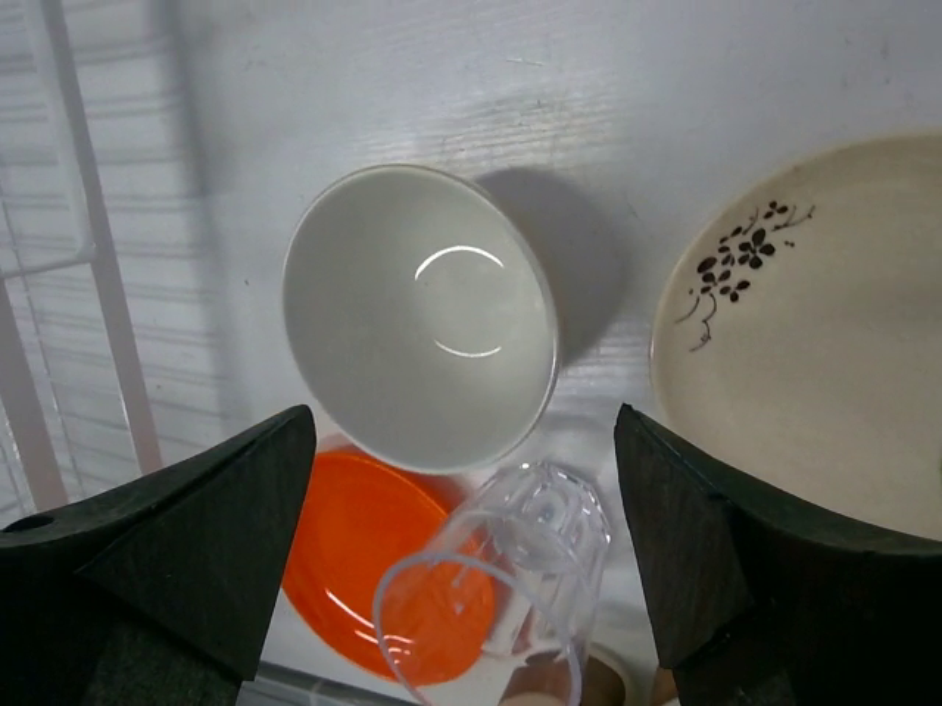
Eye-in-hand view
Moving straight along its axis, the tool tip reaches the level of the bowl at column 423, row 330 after 10.6 centimetres.
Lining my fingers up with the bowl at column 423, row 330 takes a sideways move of 2.4 centimetres left.
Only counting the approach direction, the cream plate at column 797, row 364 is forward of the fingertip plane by 5.3 centimetres.
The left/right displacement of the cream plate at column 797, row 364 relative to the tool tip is 12.3 centimetres right.
